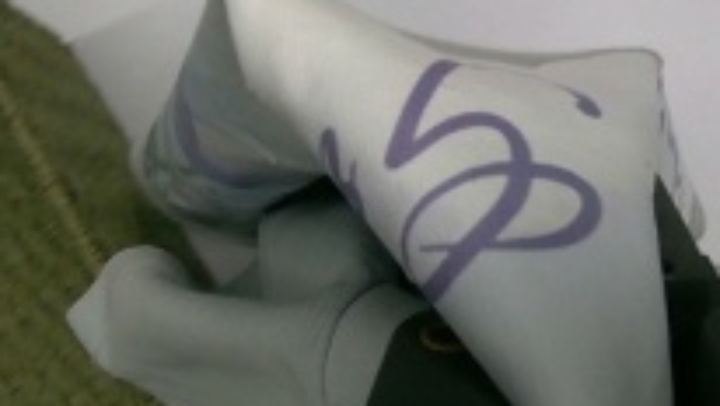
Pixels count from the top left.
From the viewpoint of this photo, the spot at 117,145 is forty centimetres away.
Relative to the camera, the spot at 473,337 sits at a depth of seven centimetres.
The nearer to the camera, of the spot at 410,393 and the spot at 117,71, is the spot at 410,393.
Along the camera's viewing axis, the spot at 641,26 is forty centimetres out.
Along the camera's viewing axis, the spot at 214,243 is forty centimetres out.
